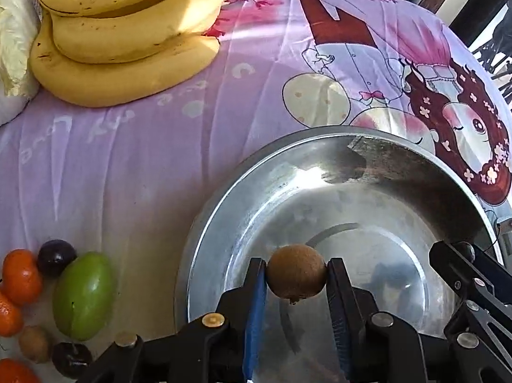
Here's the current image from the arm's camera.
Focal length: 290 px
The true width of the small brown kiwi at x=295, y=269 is 0.025 m.
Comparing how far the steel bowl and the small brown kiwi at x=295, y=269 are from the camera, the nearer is the small brown kiwi.
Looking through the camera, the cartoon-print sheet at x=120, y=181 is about 0.171 m away.
